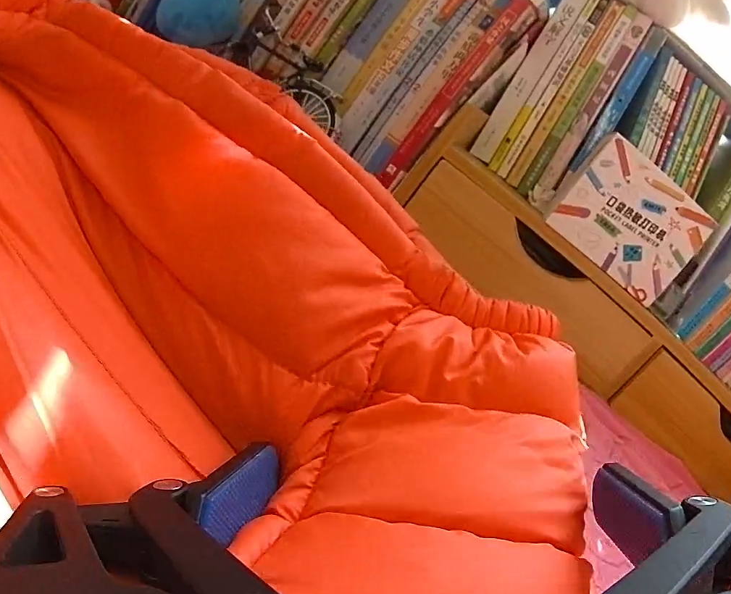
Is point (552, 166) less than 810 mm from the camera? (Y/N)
Y
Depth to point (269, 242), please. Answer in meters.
0.163 m
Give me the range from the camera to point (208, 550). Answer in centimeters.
7.3 cm
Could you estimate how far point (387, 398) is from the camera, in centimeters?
16.3 cm
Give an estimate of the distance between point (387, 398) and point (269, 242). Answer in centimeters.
5.9 cm
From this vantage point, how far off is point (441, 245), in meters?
0.442 m
